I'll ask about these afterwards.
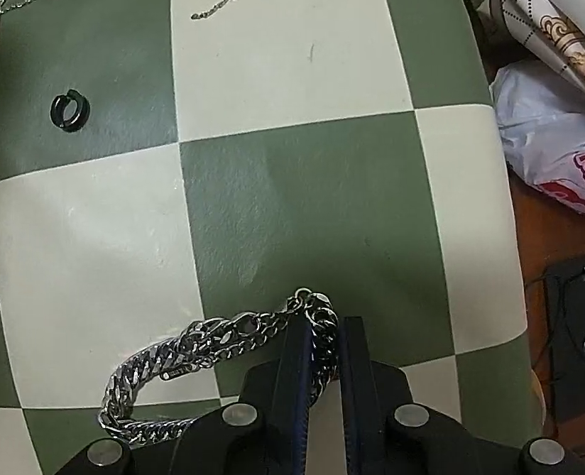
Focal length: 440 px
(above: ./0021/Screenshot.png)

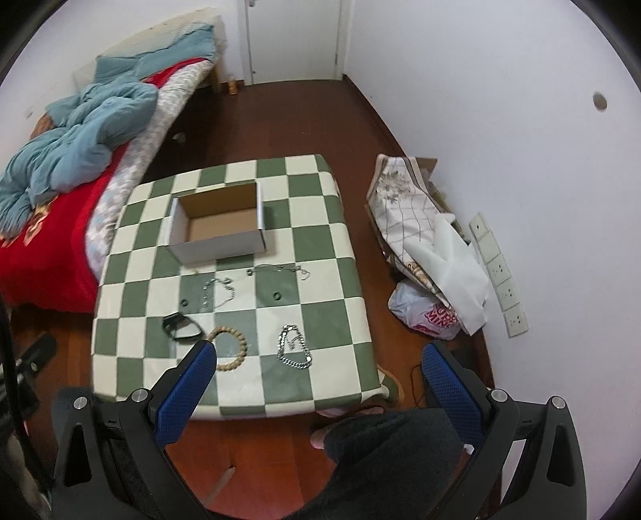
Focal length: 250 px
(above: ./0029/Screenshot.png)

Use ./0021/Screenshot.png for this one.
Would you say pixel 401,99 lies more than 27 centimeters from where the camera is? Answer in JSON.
{"estimate": false}
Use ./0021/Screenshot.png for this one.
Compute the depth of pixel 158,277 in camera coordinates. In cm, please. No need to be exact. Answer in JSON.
{"estimate_cm": 13}
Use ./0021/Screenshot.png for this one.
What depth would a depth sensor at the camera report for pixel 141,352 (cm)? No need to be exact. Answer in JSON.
{"estimate_cm": 13}
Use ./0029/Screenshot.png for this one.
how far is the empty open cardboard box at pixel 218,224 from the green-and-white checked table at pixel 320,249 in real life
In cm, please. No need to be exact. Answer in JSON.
{"estimate_cm": 22}
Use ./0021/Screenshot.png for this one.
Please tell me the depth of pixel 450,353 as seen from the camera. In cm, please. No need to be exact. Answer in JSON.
{"estimate_cm": 13}
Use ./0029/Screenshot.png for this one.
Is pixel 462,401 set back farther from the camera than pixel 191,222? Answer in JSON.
{"estimate": false}
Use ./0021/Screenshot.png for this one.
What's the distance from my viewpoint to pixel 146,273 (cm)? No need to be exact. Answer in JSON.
{"estimate_cm": 13}
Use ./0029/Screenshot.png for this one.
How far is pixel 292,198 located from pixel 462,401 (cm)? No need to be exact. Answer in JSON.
{"estimate_cm": 52}
